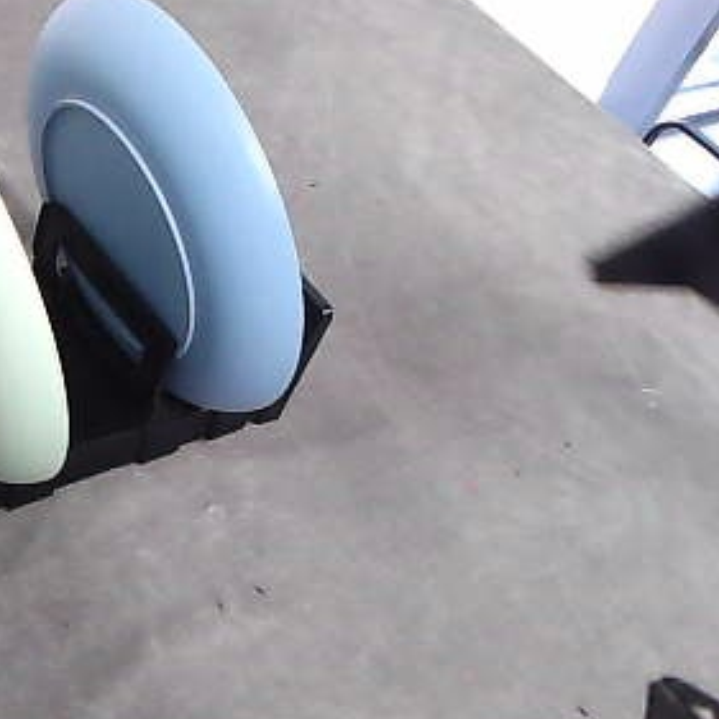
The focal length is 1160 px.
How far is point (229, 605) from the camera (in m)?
0.526
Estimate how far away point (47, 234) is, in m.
0.570
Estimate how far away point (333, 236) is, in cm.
75.8
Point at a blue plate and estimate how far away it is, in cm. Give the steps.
Position in the image: (149, 152)
Endpoints: (53, 11), (289, 380)
Span in the image = √((289 − 53)² + (380 − 11)²) = 438 px
Physical span ≈ 18.2 cm
Depth = focal length × physical span / span in the image = 1160 × 18.2 / 438 = 48.2 cm
